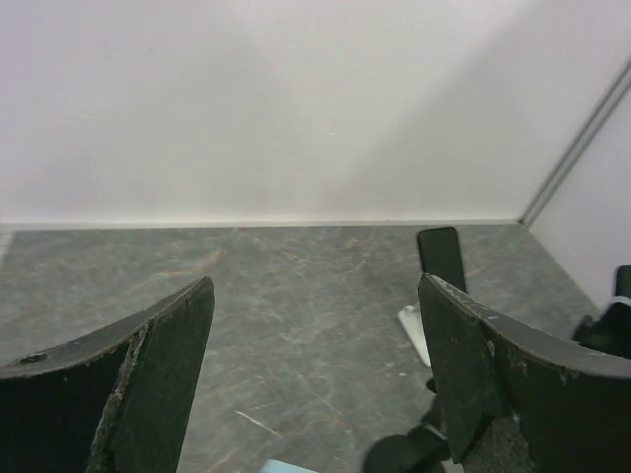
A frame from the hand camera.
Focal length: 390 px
| closest between the point at <535, 406> and the point at <263, 32> | the point at <535, 406> |
| camera depth of the point at <536, 174> | 36.7 inches |
| the point at <599, 68> distance to camera | 30.1 inches |
| sensor-to-point at <422, 375> distance | 23.7 inches |
| the point at <313, 172> range from camera | 30.4 inches |
